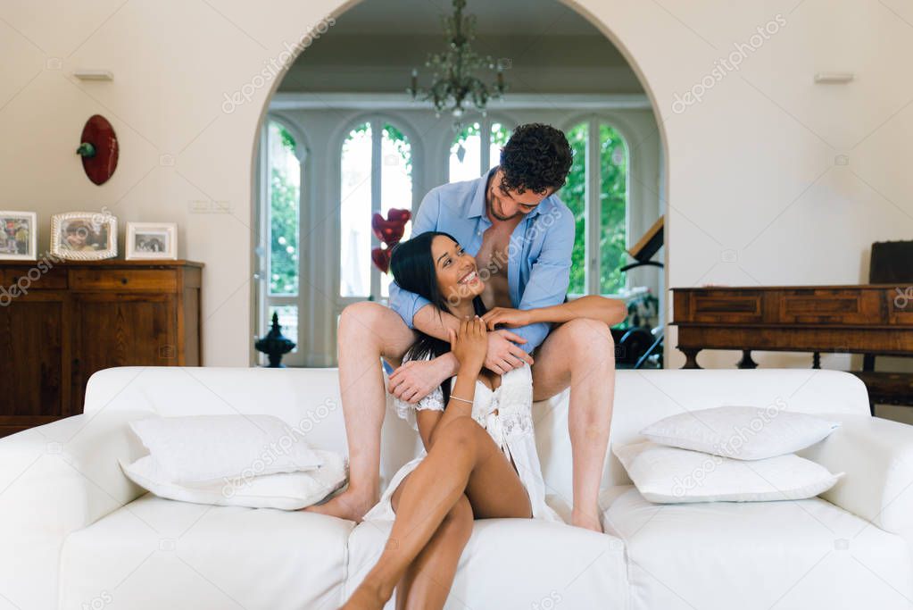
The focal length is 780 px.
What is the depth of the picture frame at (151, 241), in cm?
435.2
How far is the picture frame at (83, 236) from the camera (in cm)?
430.9
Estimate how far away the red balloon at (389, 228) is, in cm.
471.9
